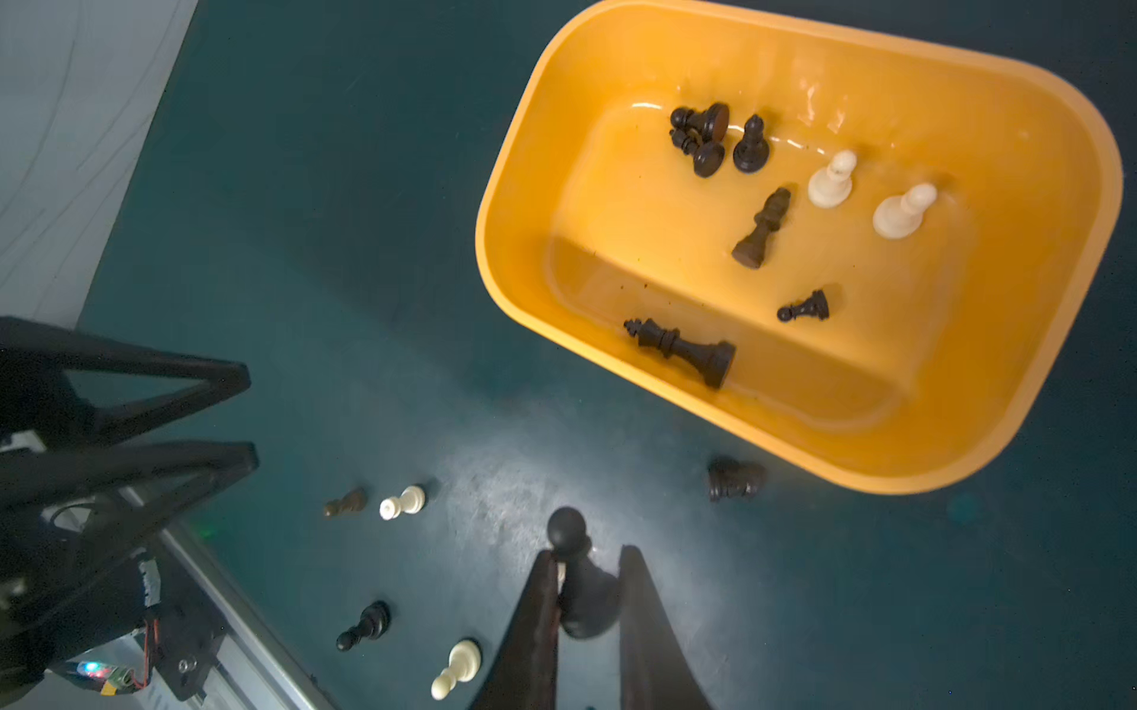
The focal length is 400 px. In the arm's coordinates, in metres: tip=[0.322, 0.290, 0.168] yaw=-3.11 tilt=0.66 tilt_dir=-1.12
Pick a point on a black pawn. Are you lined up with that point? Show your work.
Black pawn: pixel (582, 591)
Going straight down, the gripper lands at: (576, 576)
Offset right in the image: about 0.004 m
Offset up in the image: about 0.001 m
Image right, in the arm's axes = (cos(yaw), sin(yaw)) = (cos(-3.11), sin(-3.11)) = (-1.000, -0.032)
Image up, in the arm's axes = (-sin(yaw), cos(yaw)) = (0.032, -1.000)
Move = offset right * image right + offset up * image up = 0.004 * (-1.000, -0.032) + 0.001 * (0.032, -1.000) = (-0.004, -0.001) m
Target = tip + move = (0.322, 0.290) + (-0.004, -0.001) = (0.318, 0.289) m
Length of the move = sqrt((-0.004)^2 + (-0.001)^2) = 0.004 m
Lined up (within 0.02 m)? 0.004 < 0.02, so yes
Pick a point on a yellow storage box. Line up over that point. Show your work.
Yellow storage box: pixel (510, 296)
Going straight down, the gripper lands at: (576, 576)
Offset right in the image: about -0.066 m
Offset up in the image: about 0.092 m
Image right, in the arm's axes = (cos(yaw), sin(yaw)) = (cos(-3.11), sin(-3.11)) = (-1.000, -0.032)
Image up, in the arm's axes = (-sin(yaw), cos(yaw)) = (0.032, -1.000)
Move = offset right * image right + offset up * image up = -0.066 * (-1.000, -0.032) + 0.092 * (0.032, -1.000) = (0.069, -0.090) m
Target = tip + move = (0.322, 0.290) + (0.069, -0.090) = (0.391, 0.200) m
Length of the move = sqrt(0.069^2 + (-0.090)^2) = 0.113 m
Lined up already (within 0.02 m)? 0.113 >= 0.02, so no
